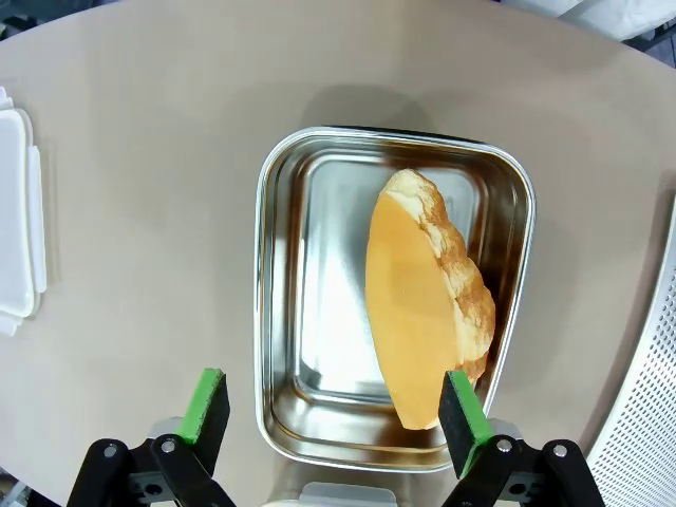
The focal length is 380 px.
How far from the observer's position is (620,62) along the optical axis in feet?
0.56

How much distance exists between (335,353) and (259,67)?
0.608 ft

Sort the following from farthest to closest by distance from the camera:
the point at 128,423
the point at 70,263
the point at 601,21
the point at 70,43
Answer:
the point at 128,423
the point at 70,263
the point at 70,43
the point at 601,21

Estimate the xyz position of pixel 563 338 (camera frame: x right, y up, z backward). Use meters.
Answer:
(0.156, -0.054, -0.231)

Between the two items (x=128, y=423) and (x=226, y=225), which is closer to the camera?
(x=226, y=225)

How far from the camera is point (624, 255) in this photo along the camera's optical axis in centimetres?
20.9

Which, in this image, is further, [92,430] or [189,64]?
[92,430]

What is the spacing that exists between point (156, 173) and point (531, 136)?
234 millimetres

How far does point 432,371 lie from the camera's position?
18.3 centimetres

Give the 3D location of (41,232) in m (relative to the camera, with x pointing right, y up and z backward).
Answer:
(-0.246, 0.022, -0.250)

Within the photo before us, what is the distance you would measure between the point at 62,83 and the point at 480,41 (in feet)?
0.95

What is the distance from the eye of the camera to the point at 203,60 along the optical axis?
0.665ft

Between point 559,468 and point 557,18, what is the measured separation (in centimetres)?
23.3

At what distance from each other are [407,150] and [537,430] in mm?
236

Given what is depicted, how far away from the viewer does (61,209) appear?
0.799ft

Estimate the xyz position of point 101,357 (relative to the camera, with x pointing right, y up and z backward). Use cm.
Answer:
(-20.4, -8.4, -28.0)

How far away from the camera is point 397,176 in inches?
6.96

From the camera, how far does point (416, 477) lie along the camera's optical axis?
280mm

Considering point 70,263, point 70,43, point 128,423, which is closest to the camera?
point 70,43

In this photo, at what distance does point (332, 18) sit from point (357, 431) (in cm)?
25.0

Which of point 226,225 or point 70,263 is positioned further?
point 70,263

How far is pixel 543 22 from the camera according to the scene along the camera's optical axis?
0.17 metres

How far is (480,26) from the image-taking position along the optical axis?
18.0cm
